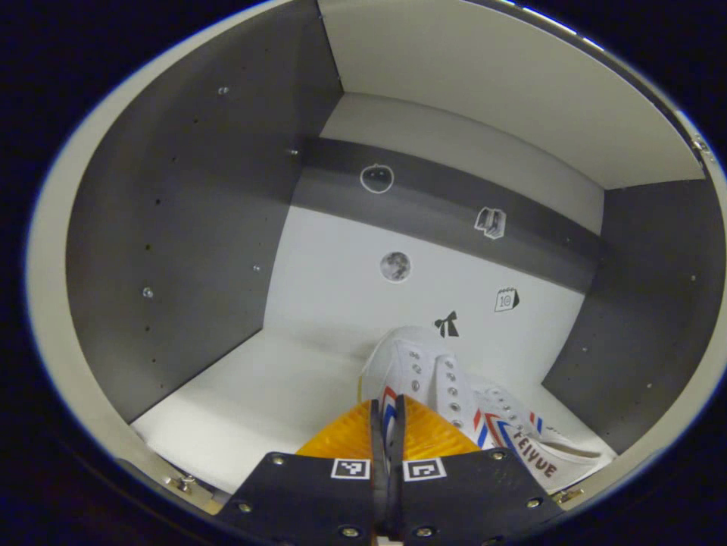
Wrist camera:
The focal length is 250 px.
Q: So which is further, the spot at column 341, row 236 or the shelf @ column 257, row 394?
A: the spot at column 341, row 236
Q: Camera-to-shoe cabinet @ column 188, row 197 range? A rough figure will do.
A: 5 in
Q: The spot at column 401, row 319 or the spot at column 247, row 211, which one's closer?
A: the spot at column 247, row 211
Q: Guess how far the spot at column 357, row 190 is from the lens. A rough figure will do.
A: 11 in
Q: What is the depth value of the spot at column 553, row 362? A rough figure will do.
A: 12 in
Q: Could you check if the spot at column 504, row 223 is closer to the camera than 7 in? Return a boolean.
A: false
